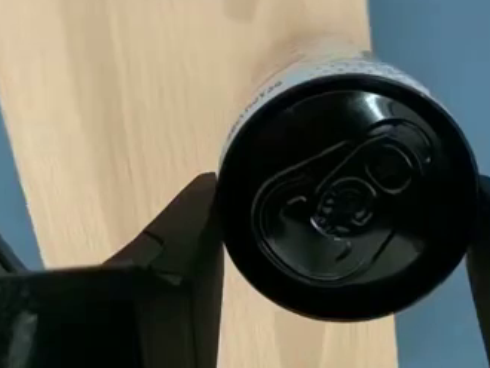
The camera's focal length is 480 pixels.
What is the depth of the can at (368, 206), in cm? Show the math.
Real span ≈ 5.3 cm
Edges: (237, 119), (456, 265)
Apparent span = √((456 - 237)² + (265 - 119)²) = 263 px
Distance from the camera = focal length × real span / apparent span = 480 × 5.3 / 263 = 9.7 cm
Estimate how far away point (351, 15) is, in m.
0.237
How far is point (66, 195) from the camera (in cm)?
25.1
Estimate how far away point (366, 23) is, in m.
0.238
